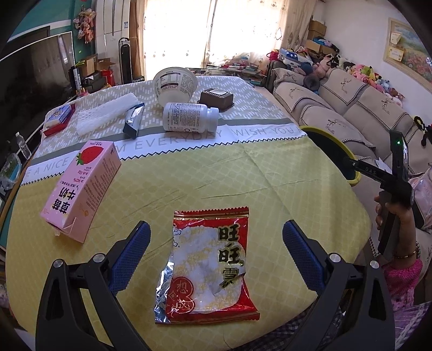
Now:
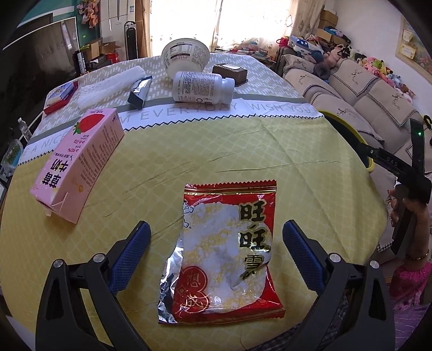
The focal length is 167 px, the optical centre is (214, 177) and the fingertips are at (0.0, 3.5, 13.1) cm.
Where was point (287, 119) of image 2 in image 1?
[269, 143]
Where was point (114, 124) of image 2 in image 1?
[112, 156]
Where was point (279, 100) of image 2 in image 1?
[263, 122]
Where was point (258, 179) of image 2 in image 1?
[235, 205]
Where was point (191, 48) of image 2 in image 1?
[179, 77]
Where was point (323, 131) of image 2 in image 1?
[304, 151]
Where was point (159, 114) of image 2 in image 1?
[151, 144]
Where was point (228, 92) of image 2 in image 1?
[213, 122]
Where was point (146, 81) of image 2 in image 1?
[139, 109]
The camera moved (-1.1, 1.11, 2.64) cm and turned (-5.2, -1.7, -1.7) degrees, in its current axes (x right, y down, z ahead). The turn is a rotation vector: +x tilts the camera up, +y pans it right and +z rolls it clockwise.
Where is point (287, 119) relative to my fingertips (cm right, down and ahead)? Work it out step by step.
In image 1: (269, 143)
Lens distortion: too large to triangulate
Depth by eye ≈ 22.9 cm
Right of the camera ≈ 11.3 cm
Down from the camera ≈ -9.0 cm
Offset = (right, down, depth) - fingertips = (11.3, -9.0, 22.9) - (0.0, 3.5, 13.1) = (11.3, -12.5, 9.8) cm
Between the fingers? no
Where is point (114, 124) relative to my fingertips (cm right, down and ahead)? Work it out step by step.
In image 1: (112, 156)
Lens distortion: too large to triangulate
Depth by eye ≈ 14.8 cm
Right of the camera ≈ -10.7 cm
Down from the camera ≈ -5.7 cm
Offset = (right, down, depth) - fingertips = (-10.7, -5.7, 14.8) - (0.0, 3.5, 13.1) = (-10.7, -9.2, 1.7) cm
Between the fingers? no
